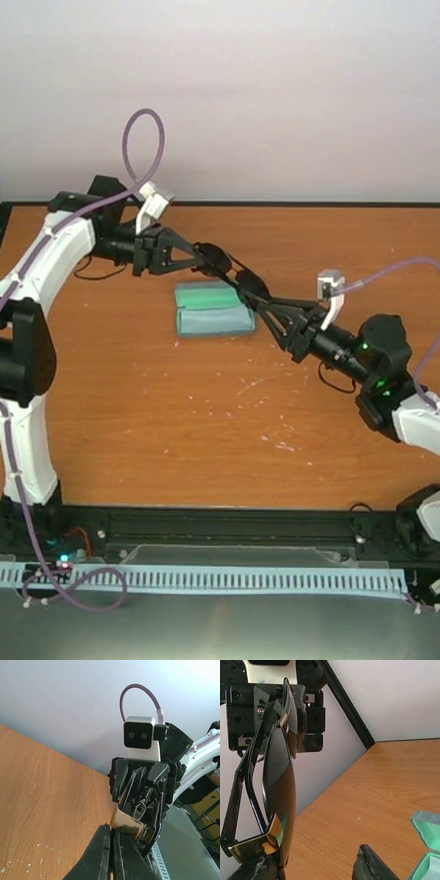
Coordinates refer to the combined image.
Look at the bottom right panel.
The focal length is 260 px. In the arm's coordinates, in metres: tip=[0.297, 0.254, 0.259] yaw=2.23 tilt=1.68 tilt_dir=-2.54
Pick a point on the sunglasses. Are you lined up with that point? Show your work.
Sunglasses: at (278, 775)
Going straight down, the gripper lands at: (315, 853)
Gap right in the image ≈ 0.004 m
Gap up in the image ≈ 0.005 m
Image right, in the arm's axes = (cos(yaw), sin(yaw)) = (cos(2.23), sin(2.23)) = (-0.612, 0.790)
Image up, in the arm's axes = (-sin(yaw), cos(yaw)) = (-0.790, -0.612)
Move = gap right * image right + gap up * image up = 0.004 * (-0.612, 0.790) + 0.005 * (-0.790, -0.612) = (-0.006, 0.000) m
Target = tip + move = (0.297, 0.254) + (-0.006, 0.000) = (0.291, 0.254) m
Length of the move = sqrt((-0.006)^2 + 0.000^2) = 0.006 m
Lined up (within 0.02 m)? 0.006 < 0.02, so yes
